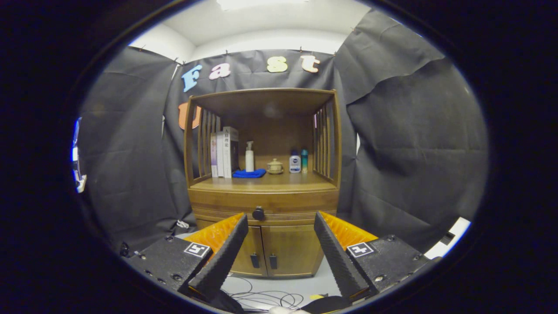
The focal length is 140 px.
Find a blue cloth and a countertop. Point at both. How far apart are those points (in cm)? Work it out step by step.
Blue cloth: pixel (249, 173), depth ≈ 68.3 cm
Countertop: pixel (279, 181), depth ≈ 60.1 cm
Difference in the image plane ≈ 15.4 cm
Depth difference = 68.3 − 60.1 = 8.2 cm
Total distance = √(difference in the image plane² + depth difference²) = √(15.4² + 8.2²) = 17.4 cm
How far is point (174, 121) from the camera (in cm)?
102.1
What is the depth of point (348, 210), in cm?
110.0
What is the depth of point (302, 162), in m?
0.792
